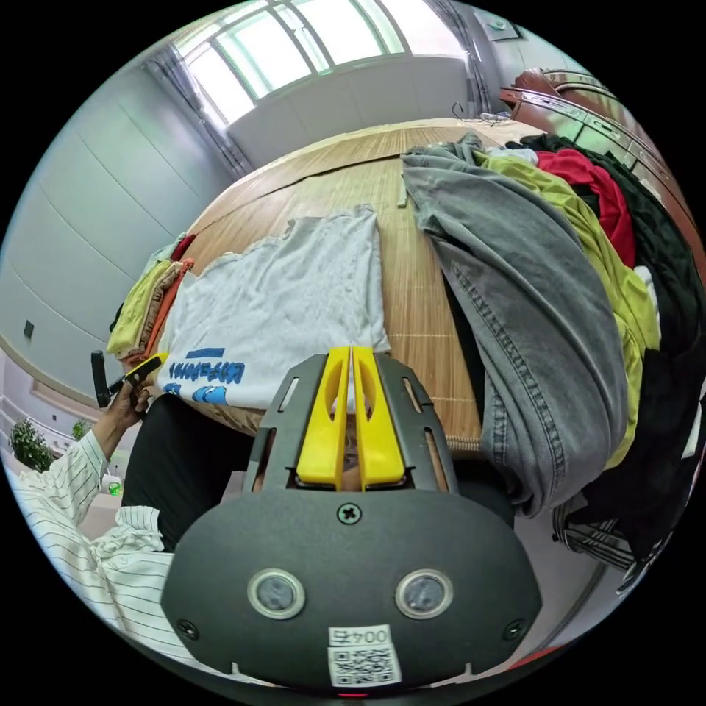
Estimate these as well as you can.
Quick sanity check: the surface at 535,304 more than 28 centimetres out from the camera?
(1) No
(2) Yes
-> (1) No
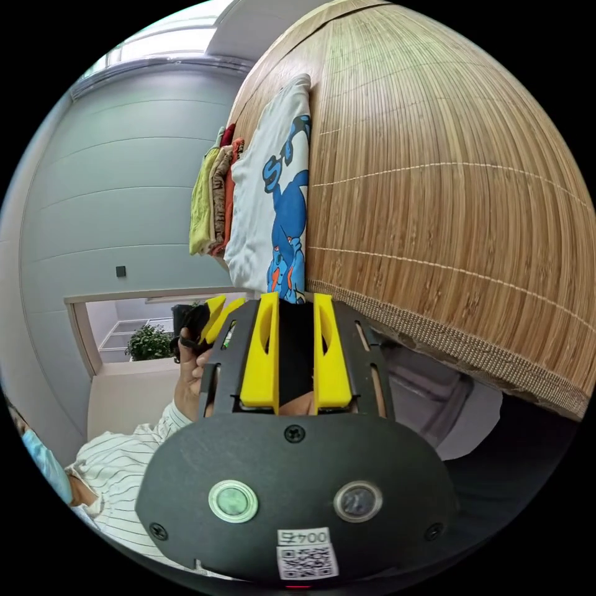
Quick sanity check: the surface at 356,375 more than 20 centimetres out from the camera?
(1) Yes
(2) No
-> (2) No
